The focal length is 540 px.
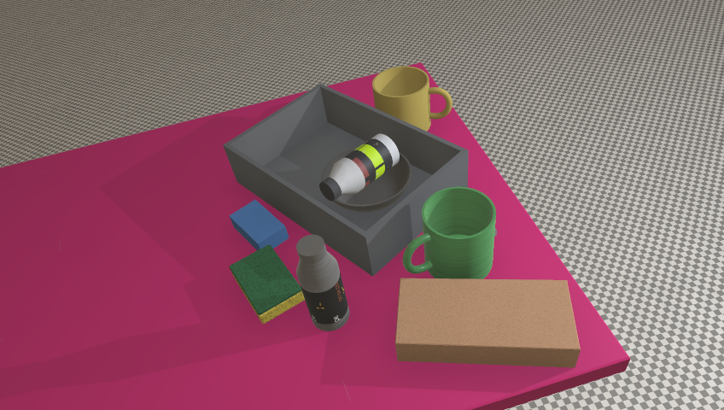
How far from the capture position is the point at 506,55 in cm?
241.6

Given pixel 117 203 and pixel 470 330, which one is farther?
pixel 117 203

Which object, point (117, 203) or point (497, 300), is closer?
point (497, 300)

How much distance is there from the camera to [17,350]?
0.675 meters

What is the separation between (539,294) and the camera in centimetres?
59.4

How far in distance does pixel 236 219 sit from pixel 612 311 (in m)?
1.121

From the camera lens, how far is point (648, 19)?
248.9cm

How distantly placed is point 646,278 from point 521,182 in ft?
1.648

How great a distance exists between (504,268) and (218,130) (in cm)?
56.8

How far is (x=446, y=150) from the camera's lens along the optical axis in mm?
747

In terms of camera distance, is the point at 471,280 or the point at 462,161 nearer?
the point at 471,280

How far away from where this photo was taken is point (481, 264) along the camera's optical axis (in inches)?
25.23

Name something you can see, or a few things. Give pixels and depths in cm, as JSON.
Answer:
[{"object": "sponge", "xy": [266, 284], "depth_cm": 66.8}, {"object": "block", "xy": [259, 225], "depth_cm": 74.4}, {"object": "bottle", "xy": [321, 284], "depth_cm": 57.6}]

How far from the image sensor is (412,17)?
9.173ft

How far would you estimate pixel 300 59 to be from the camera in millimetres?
2629

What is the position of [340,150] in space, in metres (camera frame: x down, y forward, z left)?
(-0.088, 0.876, 0.035)

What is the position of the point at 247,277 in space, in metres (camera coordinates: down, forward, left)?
(0.091, 0.680, 0.145)

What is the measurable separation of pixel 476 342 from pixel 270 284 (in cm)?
26.1
